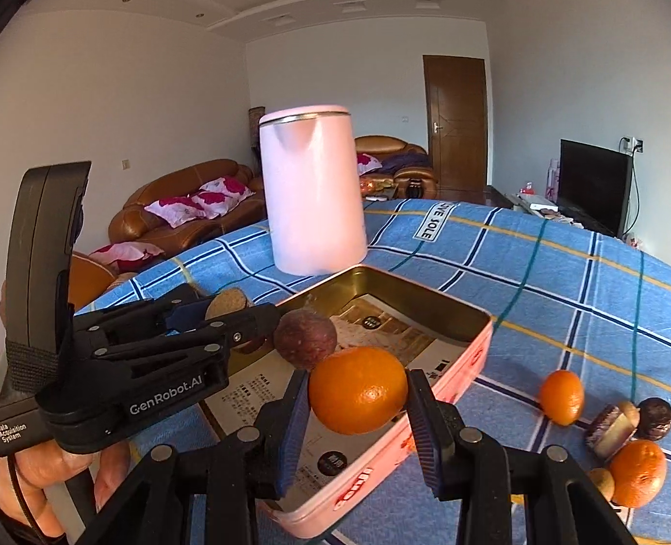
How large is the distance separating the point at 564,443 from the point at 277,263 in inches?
15.69

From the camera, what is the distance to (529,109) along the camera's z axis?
2.210 metres

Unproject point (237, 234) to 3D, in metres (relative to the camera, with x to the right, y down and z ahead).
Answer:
(-0.165, -0.067, 0.484)

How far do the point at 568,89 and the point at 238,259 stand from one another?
2518mm

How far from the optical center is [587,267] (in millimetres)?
269

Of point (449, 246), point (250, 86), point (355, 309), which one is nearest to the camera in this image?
point (355, 309)

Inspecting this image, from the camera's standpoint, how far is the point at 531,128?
7.353 ft

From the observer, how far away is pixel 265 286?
374 millimetres

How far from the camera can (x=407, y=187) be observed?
3.113 m

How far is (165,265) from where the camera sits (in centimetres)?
40.7

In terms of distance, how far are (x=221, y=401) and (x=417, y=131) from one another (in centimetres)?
436.2

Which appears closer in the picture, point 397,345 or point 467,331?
point 467,331

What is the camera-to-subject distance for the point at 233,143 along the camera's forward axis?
3.802m

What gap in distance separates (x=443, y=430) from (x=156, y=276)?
1.415 feet

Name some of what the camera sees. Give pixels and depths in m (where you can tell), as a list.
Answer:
- dark fruit (654, 419)
- purple fruit (305, 338): 0.216 m
- tan fruit (226, 300): 0.180 m
- orange (357, 388): 0.098 m

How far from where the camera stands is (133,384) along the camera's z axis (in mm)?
81

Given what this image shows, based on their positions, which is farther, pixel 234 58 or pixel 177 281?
pixel 234 58

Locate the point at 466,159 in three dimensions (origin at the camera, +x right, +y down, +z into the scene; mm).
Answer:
(1885, -1716, 3889)
